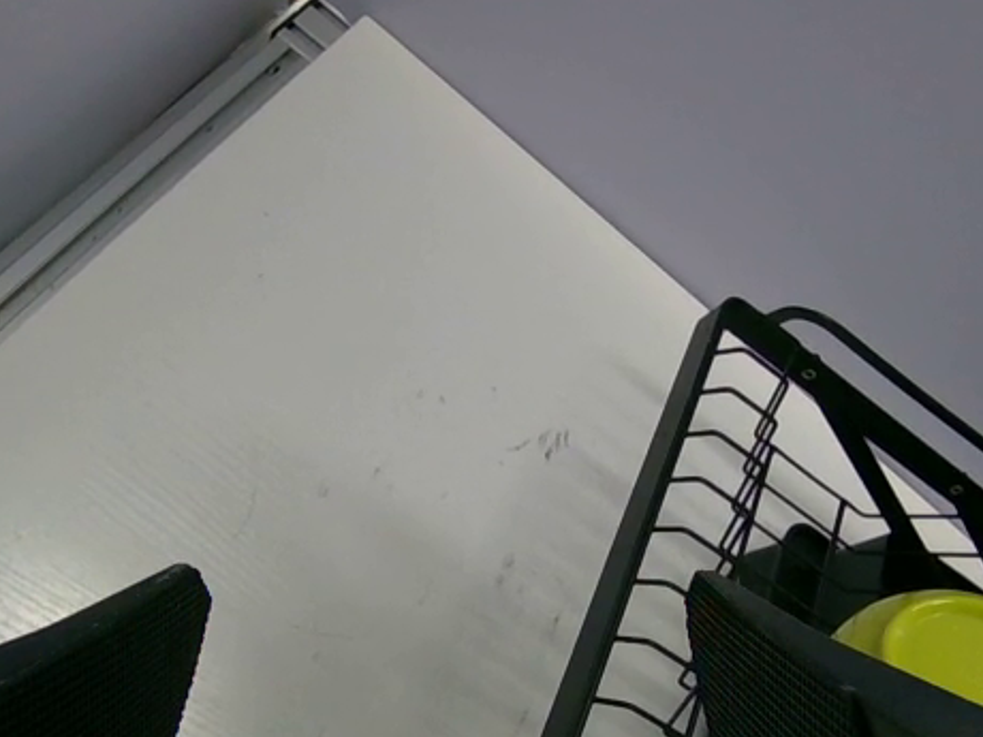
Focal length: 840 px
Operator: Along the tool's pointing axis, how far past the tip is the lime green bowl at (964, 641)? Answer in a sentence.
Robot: Moving straight along its axis, the tool tip reaches the level of the lime green bowl after 0.073 metres.
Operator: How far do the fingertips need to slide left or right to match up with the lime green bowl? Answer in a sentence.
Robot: The lateral move that lines the hand up with the lime green bowl is 0.187 metres right.
